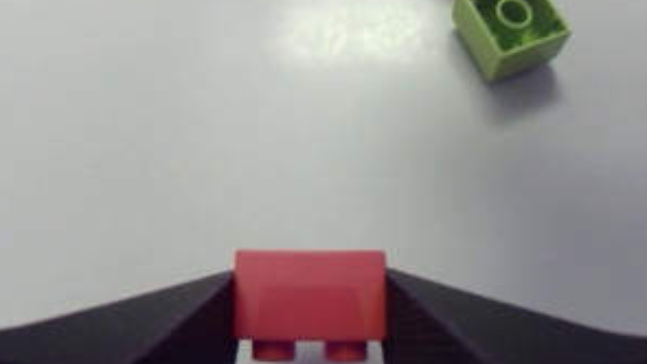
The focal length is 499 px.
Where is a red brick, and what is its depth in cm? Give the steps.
Pixel: (310, 295)
Opposite edges: (308, 250), (308, 341)
Span in pixels = 341 - 250 = 91 px
Physical span ≈ 2.0 cm
Distance from the camera = focal length · physical span / span in pixels = 499 · 2.0 / 91 = 11.0 cm
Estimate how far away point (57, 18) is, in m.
0.209
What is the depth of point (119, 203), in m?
0.175
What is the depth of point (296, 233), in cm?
16.4
